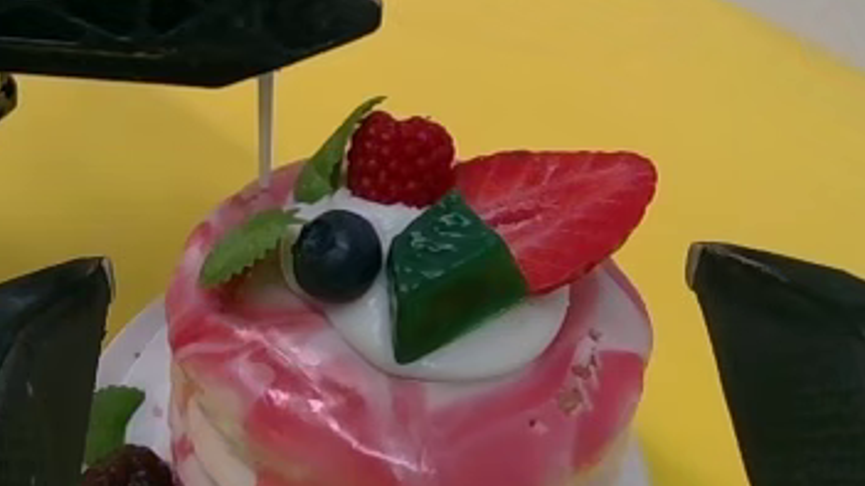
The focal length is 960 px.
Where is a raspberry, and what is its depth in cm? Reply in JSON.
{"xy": [402, 159], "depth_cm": 16.0}
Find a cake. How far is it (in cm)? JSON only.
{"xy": [412, 334], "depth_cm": 14.4}
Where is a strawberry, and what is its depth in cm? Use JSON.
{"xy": [565, 208], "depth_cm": 15.5}
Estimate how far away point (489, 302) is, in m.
0.147
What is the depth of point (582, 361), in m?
0.152
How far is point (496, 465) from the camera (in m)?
0.146
